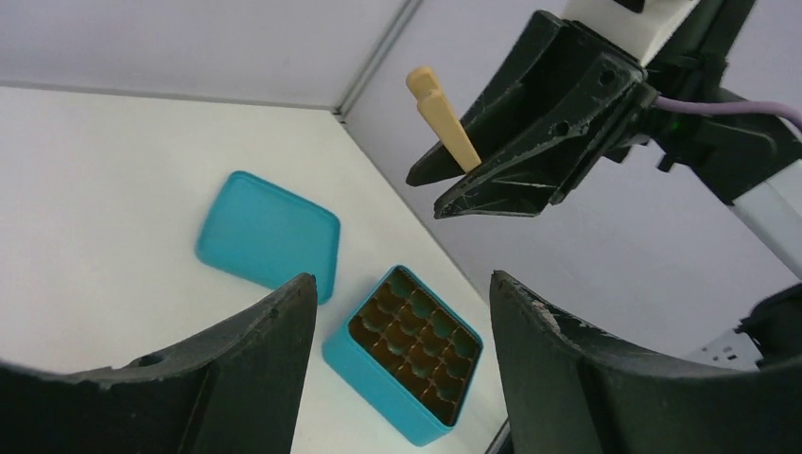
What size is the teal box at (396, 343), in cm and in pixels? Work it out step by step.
Actual size: about 17.5 cm
Edges: (358, 307), (461, 404)
Size in the image = sqrt((461 - 358)^2 + (404 - 307)^2) = 141 px
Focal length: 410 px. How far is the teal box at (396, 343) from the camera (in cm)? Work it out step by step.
Depth = focal length * actual size / size in the image = 410 * 17.5 / 141 = 50.9 cm
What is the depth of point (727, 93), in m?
0.280
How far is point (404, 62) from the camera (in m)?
0.901
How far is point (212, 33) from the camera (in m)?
0.631
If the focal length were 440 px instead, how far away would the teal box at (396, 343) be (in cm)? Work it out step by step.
Depth = focal length * actual size / size in the image = 440 * 17.5 / 141 = 54.6 cm
